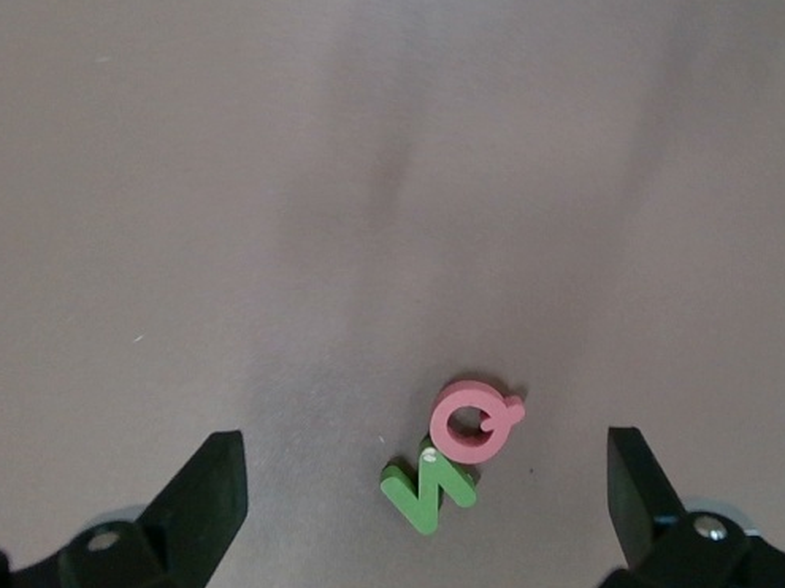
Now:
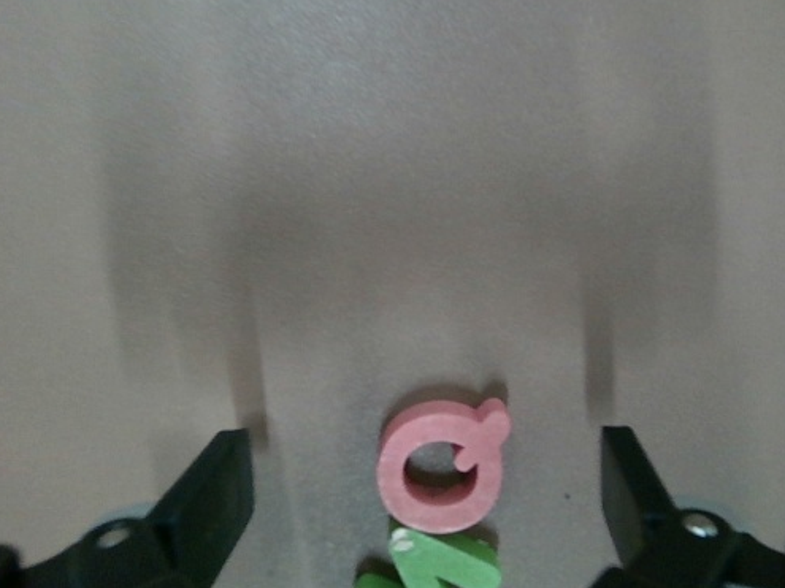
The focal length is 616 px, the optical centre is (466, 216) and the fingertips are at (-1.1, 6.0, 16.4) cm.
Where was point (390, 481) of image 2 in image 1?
[439, 419]
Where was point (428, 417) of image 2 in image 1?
[475, 391]
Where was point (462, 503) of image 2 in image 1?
[474, 448]
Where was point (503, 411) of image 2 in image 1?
[521, 405]
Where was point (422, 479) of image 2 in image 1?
[453, 425]
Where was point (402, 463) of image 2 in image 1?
[450, 412]
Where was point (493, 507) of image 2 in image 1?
[489, 458]
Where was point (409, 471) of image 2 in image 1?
[451, 418]
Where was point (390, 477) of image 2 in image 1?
[440, 417]
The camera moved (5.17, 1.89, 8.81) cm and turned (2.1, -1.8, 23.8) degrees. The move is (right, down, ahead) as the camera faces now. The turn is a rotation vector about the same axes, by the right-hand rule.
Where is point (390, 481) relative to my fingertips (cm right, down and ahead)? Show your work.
Match in image 1: (439, 419)
Lens distortion: small
Without the rotation = (439, 419) rotated by (-2.1, 1.8, -23.8) degrees = (548, 434)
Parallax in x = 548 - 390 = 158 px
Pixels from centre = 548 - 466 = 82 px
Depth = (focal length * move right - pixels from centre * move ahead) / parallax = (616 * 5.17 - 82 * 8.81) / 158 = (3184.72 - 722.42) / 158 = 2462.3 / 158 = 15.6 cm
Right of the camera = (x - centre x) * depth / focal length = (390 - 466) * 15.6 / 616 = -1.9 cm
Down from the camera = (y - centre y) * depth / focal length = (481 - 216) * 15.6 / 616 = 6.7 cm
From the fingertips = (right, down, depth) - fingertips = (-1.9, 6.7, 15.6) - (-1.1, 6.0, 16.4) = (-0.8, 0.7, -0.8) cm
Between the fingers? yes
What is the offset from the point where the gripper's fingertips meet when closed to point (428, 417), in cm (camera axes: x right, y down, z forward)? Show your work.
Match in image 1: (475, 391)
Lens distortion: small
Without the rotation = (475, 391) rotated by (-2.1, 1.8, -23.8) degrees = (570, 393)
Parallax in x = 570 - 428 = 142 px
Pixels from centre = 570 - 466 = 104 px
Depth = (focal length * move right - pixels from centre * move ahead) / parallax = (616 * 5.17 - 104 * 8.81) / 142 = (3184.72 - 916.24) / 142 = 2268.48 / 142 = 16.0 cm
Right of the camera = (x - centre x) * depth / focal length = (428 - 466) * 16.0 / 616 = -1.0 cm
Down from the camera = (y - centre y) * depth / focal length = (417 - 216) * 16.0 / 616 = 5.2 cm
From the fingertips = (right, down, depth) - fingertips = (-1.0, 5.2, 16.0) - (-1.1, 6.0, 16.4) = (0.1, -0.8, -0.4) cm
Between the fingers? yes
